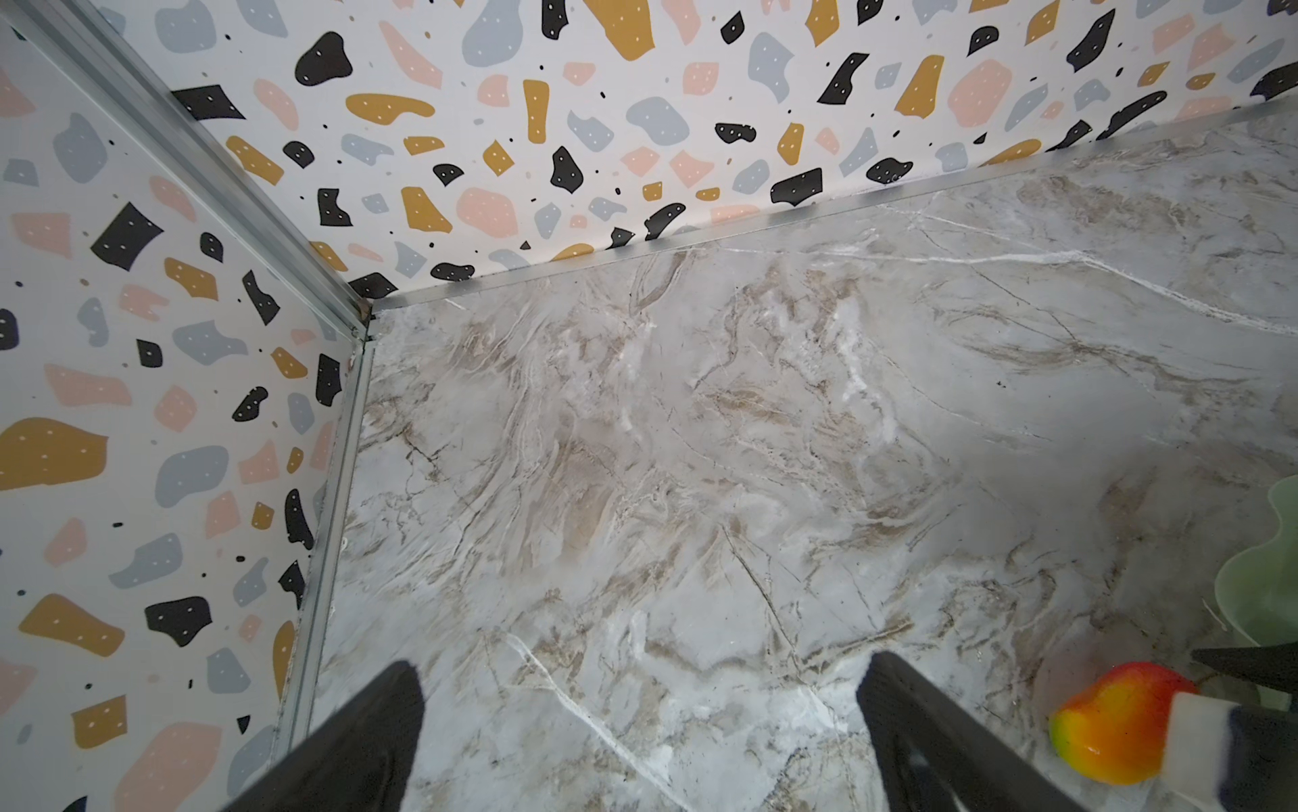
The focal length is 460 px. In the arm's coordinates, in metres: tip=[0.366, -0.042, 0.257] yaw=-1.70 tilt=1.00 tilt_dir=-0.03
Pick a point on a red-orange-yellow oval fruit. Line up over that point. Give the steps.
Red-orange-yellow oval fruit: at (1111, 725)
Going straight down, the gripper lands at: (693, 704)
Error right in the image ~ 0.222 m
Error up in the image ~ -0.012 m
Image right, in the arm's axes = (cos(yaw), sin(yaw)) = (cos(-1.70), sin(-1.70)) = (-0.129, -0.992)
Image up, in the arm's axes = (-sin(yaw), cos(yaw)) = (0.992, -0.129)
Move = error right * image right + error up * image up = 0.222 * (-0.129, -0.992) + (-0.012) * (0.992, -0.129) = (-0.041, -0.219) m
Target = tip + move = (0.366, -0.042) + (-0.041, -0.219) = (0.325, -0.261) m
Length of the move = sqrt((-0.041)**2 + (-0.219)**2) = 0.223 m
Lined up to begin with (within 0.02 m)? 0.223 >= 0.02, so no
